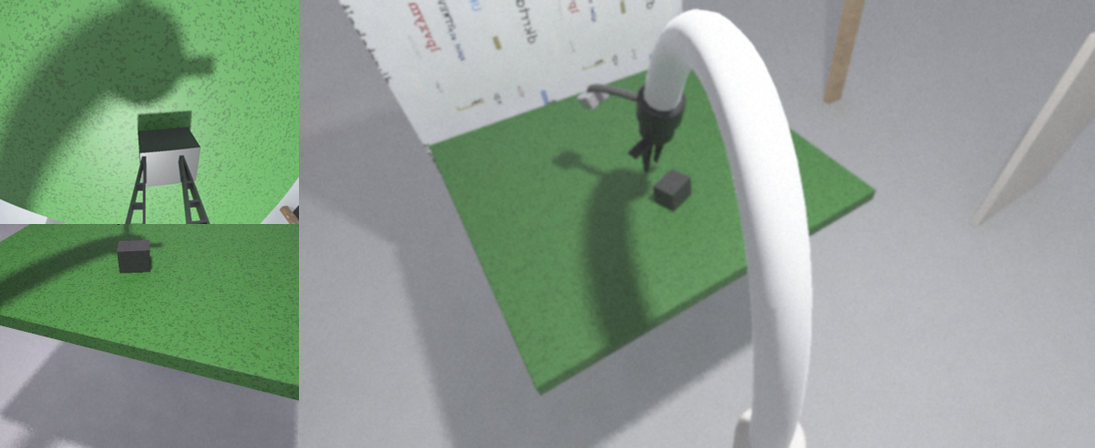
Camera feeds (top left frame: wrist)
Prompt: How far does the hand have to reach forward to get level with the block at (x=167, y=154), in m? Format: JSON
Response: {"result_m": 0.025}

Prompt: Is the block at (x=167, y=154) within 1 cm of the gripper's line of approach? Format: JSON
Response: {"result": false}

